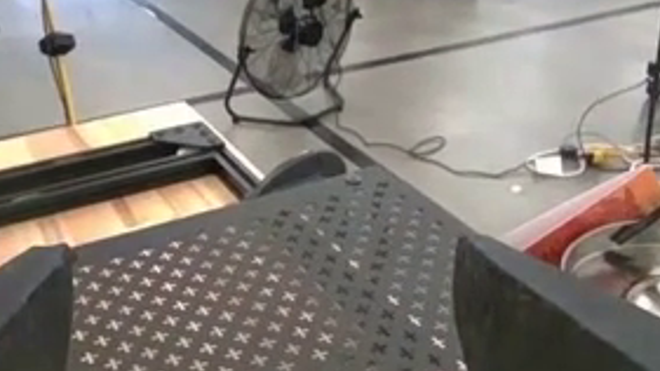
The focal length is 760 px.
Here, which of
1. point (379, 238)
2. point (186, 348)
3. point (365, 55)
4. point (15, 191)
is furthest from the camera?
point (365, 55)

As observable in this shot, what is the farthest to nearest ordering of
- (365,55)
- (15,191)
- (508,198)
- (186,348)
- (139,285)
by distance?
(365,55)
(508,198)
(15,191)
(139,285)
(186,348)

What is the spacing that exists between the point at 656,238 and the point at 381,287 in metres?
0.147

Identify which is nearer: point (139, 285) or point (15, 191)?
point (139, 285)

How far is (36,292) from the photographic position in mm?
83

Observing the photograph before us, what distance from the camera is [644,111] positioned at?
3001 mm

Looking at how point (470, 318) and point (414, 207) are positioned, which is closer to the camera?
point (470, 318)

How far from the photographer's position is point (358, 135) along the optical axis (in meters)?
2.819

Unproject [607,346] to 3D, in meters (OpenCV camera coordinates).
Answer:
(0.026, 0.015, 0.079)

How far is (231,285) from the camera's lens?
1.201 ft

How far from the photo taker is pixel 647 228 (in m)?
0.247

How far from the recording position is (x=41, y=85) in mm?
3164

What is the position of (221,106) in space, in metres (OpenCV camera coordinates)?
(-0.435, -0.313, 3.007)

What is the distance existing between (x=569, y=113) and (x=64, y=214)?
2588mm

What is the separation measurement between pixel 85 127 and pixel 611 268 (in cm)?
67.4

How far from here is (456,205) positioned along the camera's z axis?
2.421 m

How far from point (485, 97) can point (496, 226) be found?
92.8 centimetres

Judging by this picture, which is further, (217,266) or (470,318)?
(217,266)

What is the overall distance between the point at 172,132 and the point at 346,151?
76.31 inches

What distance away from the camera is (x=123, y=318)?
339 millimetres

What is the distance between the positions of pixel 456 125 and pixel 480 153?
0.215 metres

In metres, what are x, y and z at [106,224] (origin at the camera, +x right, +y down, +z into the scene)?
(-0.198, 0.035, 0.658)

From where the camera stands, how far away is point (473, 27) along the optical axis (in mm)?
3829
